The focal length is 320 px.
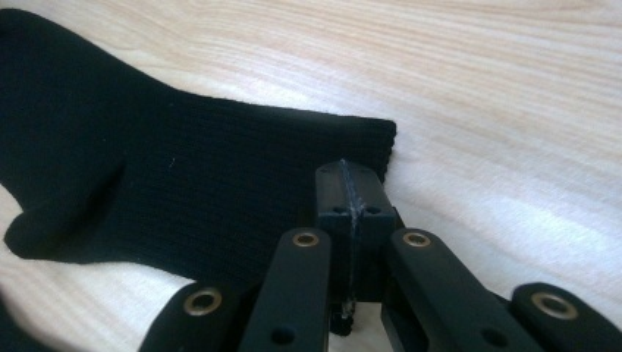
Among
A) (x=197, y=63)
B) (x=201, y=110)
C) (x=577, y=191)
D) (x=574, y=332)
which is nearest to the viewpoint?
(x=574, y=332)

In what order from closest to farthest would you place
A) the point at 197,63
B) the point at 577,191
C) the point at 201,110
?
the point at 577,191 < the point at 201,110 < the point at 197,63

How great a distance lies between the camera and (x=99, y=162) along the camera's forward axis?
13.2 centimetres

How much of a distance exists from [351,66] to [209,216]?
0.288ft

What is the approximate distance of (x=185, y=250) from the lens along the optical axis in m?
0.099

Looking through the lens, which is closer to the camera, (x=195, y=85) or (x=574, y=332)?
(x=574, y=332)

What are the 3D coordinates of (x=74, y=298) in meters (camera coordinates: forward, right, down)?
(0.124, -0.092, 0.048)

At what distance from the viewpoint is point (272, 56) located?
151mm

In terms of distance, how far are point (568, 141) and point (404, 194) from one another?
0.060 m

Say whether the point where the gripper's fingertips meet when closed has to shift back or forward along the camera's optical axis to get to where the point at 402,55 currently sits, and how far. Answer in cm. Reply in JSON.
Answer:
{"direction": "forward", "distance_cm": 2.5}

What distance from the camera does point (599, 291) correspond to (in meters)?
0.094

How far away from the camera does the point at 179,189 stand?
11.4cm

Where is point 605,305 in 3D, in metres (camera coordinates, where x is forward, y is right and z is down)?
(0.093, 0.086, 0.038)

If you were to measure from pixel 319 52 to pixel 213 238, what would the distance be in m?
0.096

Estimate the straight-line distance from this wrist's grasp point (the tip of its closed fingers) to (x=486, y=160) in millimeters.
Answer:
56

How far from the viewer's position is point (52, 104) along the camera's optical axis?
16.2cm

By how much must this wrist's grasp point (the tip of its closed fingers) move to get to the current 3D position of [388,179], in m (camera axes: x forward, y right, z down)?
(0.004, 0.020, -0.005)

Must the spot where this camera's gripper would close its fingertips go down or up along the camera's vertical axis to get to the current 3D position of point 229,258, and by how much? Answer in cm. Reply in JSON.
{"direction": "down", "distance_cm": 1.8}

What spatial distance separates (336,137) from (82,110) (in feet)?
0.424

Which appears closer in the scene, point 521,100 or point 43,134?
point 521,100

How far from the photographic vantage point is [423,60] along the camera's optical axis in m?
0.135

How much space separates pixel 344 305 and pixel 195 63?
135 mm

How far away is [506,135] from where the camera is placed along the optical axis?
116mm

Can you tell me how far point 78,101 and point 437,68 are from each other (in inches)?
6.74

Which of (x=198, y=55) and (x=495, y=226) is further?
(x=198, y=55)

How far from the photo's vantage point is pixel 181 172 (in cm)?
11.8

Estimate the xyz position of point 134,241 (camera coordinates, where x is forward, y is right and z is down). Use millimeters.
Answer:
(110, -61, 23)
